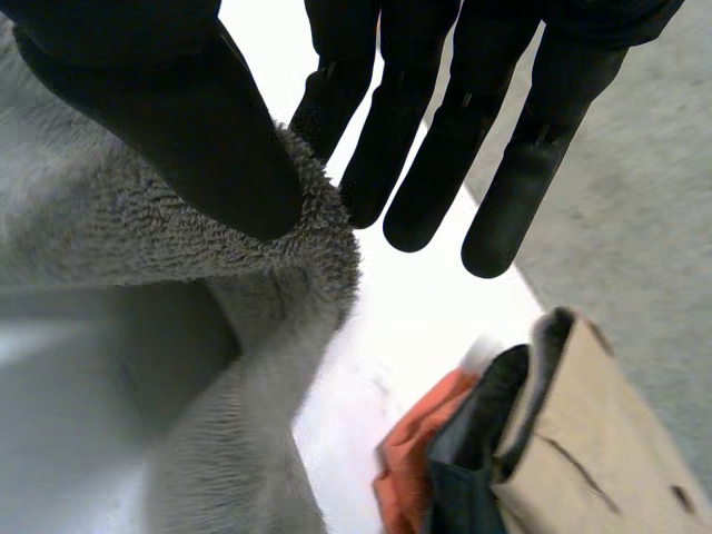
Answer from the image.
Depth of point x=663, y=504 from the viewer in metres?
~0.250 meters.
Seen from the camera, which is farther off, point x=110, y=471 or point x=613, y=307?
Point x=613, y=307.
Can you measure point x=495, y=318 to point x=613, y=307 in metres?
~0.198 meters.
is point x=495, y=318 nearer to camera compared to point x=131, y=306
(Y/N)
N.
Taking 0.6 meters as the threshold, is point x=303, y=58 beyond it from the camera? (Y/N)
N.
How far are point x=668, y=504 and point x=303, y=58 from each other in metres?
~0.502 meters.
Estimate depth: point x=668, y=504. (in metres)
~0.254 meters.
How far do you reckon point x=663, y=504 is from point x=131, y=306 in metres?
~0.323 meters.
